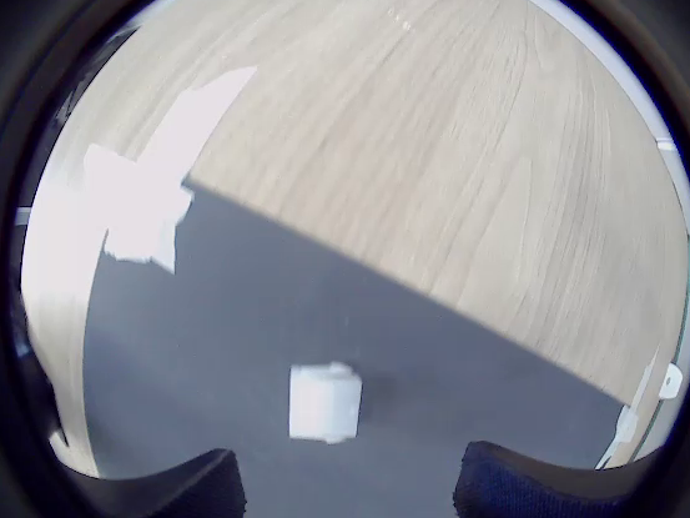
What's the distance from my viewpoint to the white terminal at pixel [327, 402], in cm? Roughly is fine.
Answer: 11 cm
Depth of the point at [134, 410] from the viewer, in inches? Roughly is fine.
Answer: 4 in
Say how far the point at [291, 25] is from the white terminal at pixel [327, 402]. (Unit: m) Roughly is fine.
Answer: 0.16 m
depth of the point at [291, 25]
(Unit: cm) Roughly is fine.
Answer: 12 cm
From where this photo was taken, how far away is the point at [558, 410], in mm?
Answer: 134 mm
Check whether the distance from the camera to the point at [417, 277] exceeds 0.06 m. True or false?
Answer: true
